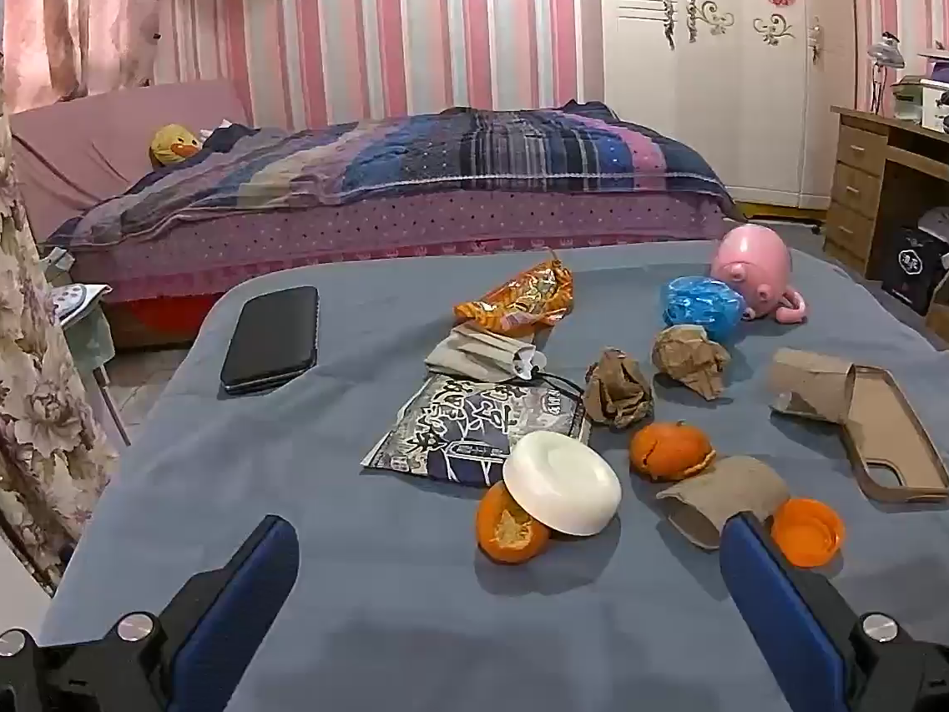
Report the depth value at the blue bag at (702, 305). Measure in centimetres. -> 36.9 cm
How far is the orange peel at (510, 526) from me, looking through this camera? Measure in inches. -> 9.0 in
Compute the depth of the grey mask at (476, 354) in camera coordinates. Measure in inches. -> 14.5 in
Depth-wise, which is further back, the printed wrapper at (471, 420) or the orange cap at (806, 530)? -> the printed wrapper
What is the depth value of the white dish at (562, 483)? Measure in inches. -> 9.4 in
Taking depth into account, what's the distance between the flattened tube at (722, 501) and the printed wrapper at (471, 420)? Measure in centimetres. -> 15.2 cm
